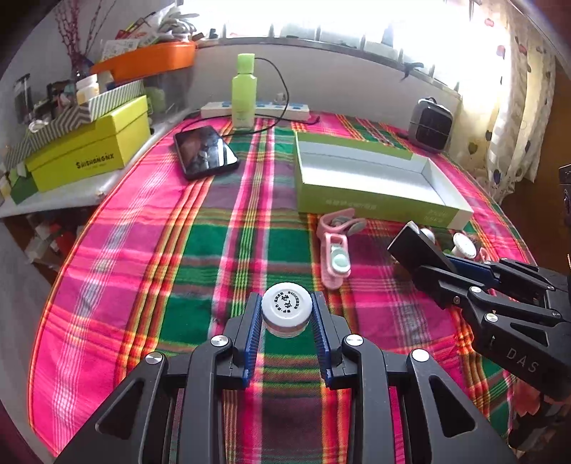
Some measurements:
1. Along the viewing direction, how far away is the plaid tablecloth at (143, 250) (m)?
0.175 m or so.
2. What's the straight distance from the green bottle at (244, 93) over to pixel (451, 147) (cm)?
Roughly 79.0 cm in a straight line.
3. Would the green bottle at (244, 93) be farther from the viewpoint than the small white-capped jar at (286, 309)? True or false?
true
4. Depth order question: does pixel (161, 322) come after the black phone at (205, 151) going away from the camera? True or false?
false
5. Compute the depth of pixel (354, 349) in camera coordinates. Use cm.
Pixel (354, 349) sits about 7.3 cm away.
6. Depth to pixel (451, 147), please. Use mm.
Estimated at 619 mm.
